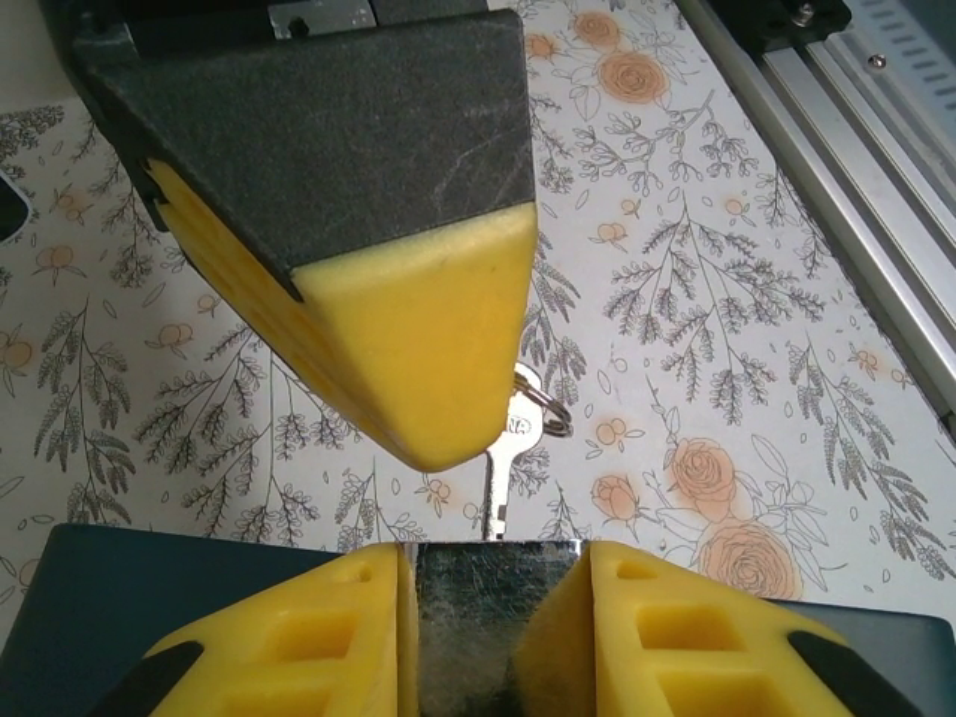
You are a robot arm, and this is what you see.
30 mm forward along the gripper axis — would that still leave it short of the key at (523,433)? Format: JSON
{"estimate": false}
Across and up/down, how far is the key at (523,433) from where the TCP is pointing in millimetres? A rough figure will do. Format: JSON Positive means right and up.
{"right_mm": 5, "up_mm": 17}
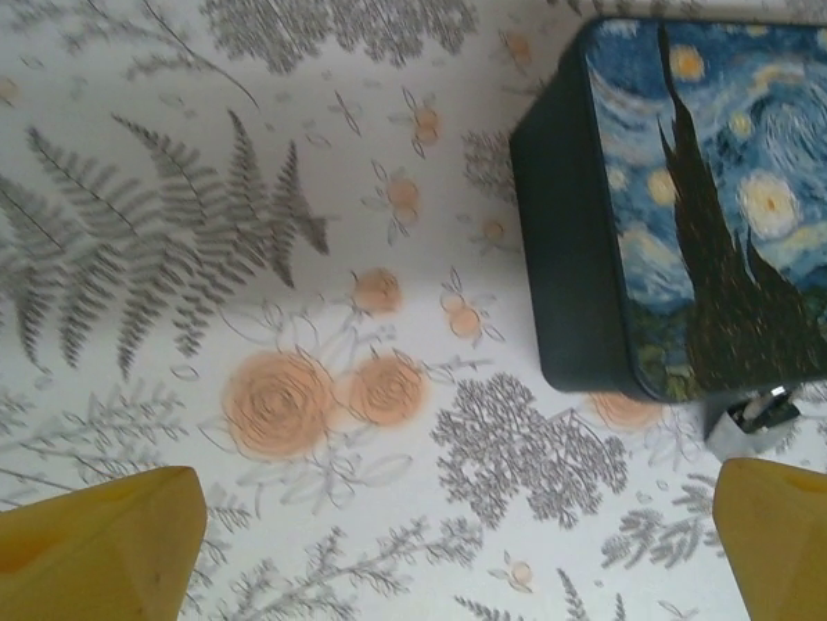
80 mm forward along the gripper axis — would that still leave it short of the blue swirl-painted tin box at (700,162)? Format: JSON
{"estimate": true}
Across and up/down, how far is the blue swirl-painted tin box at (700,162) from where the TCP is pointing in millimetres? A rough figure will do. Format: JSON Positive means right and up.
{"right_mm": 80, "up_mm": 32}
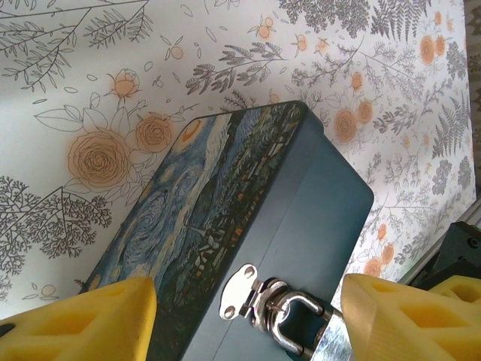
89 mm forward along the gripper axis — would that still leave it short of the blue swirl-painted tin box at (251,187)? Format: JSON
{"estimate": false}
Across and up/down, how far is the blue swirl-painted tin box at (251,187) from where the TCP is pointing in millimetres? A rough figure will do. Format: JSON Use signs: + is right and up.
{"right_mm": 2, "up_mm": 13}
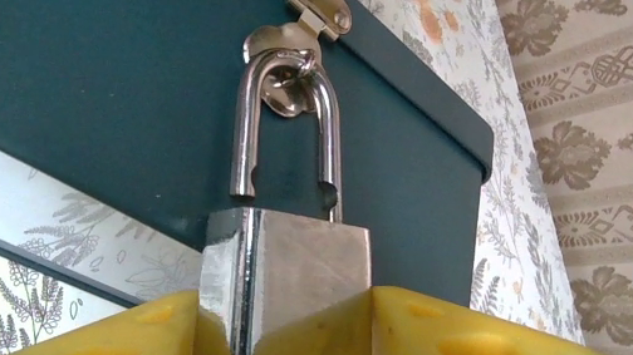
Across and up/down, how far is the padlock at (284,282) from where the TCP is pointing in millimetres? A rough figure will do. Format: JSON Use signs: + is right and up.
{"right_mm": -1, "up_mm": 11}
